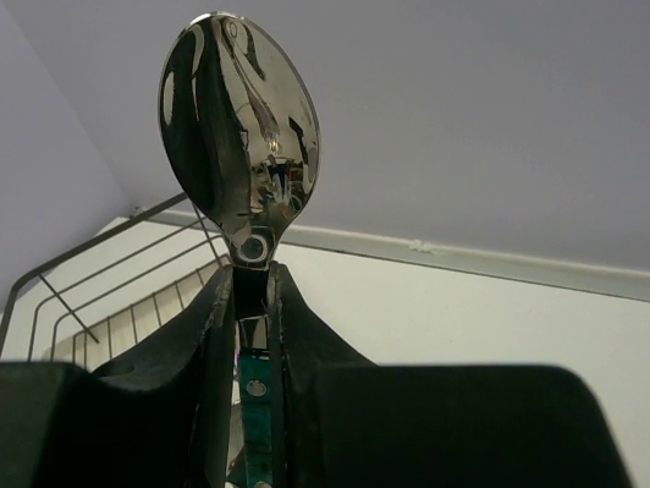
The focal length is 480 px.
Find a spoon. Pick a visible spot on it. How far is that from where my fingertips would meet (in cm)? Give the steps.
Where the fingertips would meet: pixel (254, 276), depth ≈ 14.9 cm
Spoon: pixel (240, 131), depth ≈ 12.2 cm
Forward = object depth - fingertip depth = 12.2 - 14.9 = -2.7 cm
Right of the fingertips ≈ -0.3 cm
Down from the fingertips ≈ -4.0 cm
Straight-line distance = √(forward² + right² + down²) = √((-2.7)² + (-0.3)² + (-4.0)²) = 4.8 cm
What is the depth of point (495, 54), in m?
0.388
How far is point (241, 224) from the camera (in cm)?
13.3
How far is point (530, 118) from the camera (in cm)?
40.5
